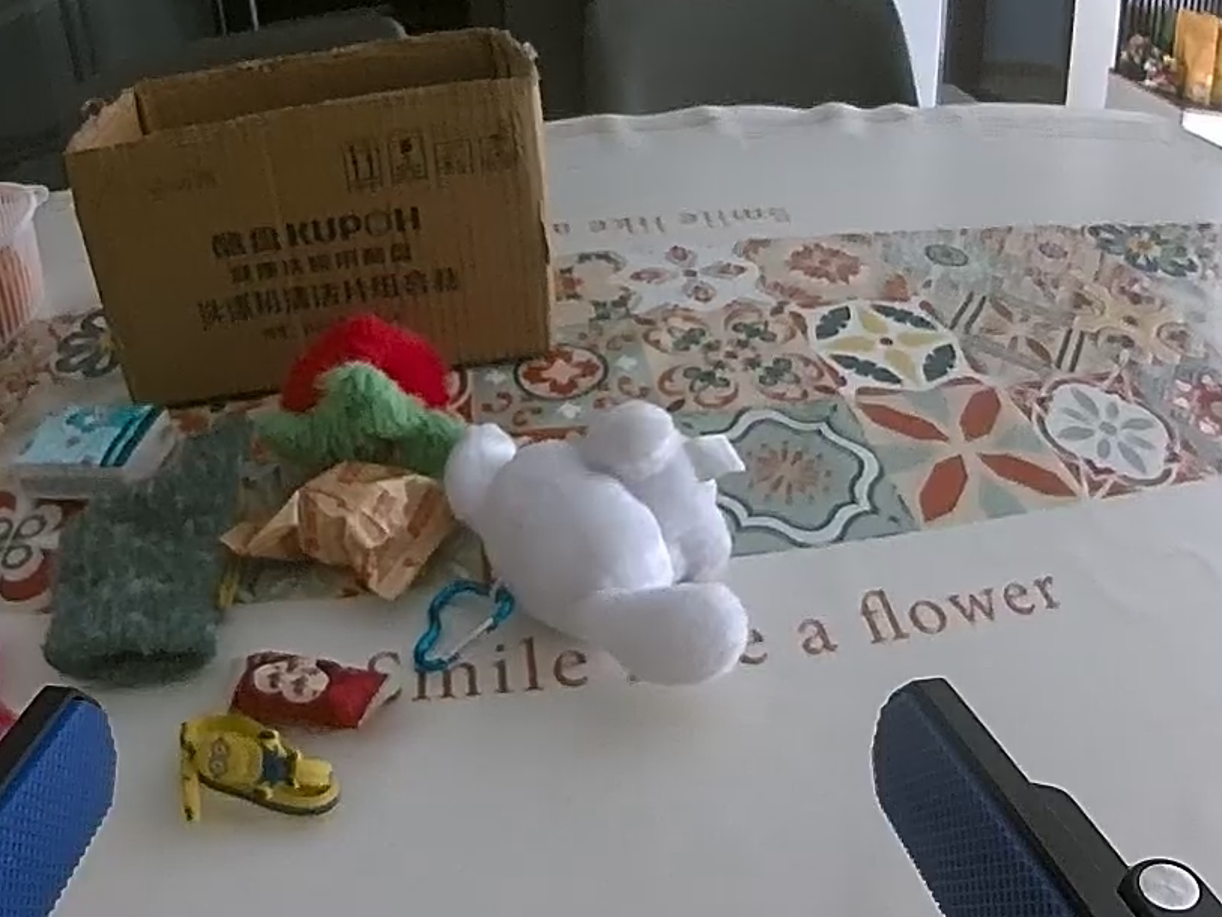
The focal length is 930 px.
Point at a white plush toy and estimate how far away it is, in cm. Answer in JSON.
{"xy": [606, 531], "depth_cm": 31.2}
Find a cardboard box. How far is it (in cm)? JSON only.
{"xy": [254, 205], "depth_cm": 42.5}
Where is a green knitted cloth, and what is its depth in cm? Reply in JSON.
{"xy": [139, 612], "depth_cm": 32.8}
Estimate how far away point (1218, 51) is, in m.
1.901
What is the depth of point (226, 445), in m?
0.386
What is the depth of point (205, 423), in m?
0.479
